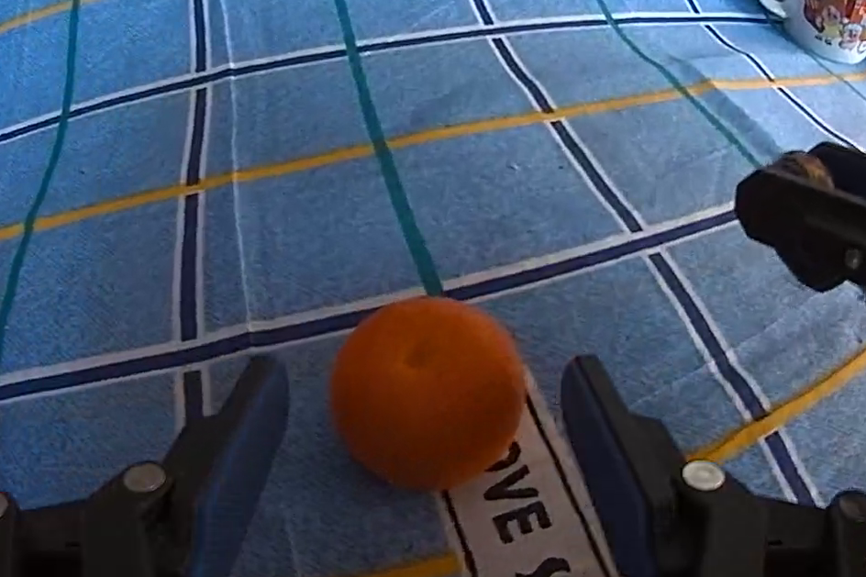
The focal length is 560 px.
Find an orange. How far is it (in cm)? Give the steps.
Position in the image: (430, 376)
Opposite edges: (331, 393), (525, 393)
Apparent size = 525 - 331 = 194 px
Real size ≈ 4.3 cm
Depth = focal length * real size / apparent size = 560 * 4.3 / 194 = 12.4 cm
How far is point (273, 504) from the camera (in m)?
0.125
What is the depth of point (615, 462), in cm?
8.2
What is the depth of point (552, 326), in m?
0.165
